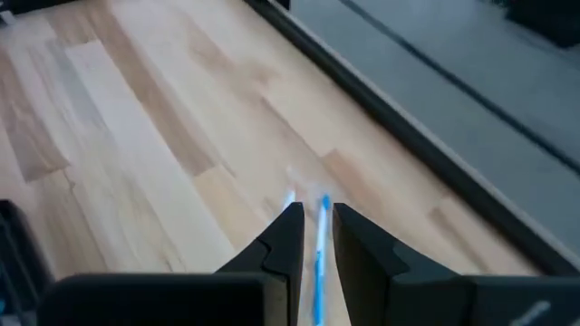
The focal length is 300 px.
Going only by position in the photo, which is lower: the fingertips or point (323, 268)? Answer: point (323, 268)
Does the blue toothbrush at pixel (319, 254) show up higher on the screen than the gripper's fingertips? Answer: no
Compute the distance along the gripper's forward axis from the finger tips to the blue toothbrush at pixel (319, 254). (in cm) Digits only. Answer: 14
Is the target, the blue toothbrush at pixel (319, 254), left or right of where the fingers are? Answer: right
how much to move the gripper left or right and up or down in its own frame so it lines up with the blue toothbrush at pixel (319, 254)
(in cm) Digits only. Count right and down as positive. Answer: [2, 12]
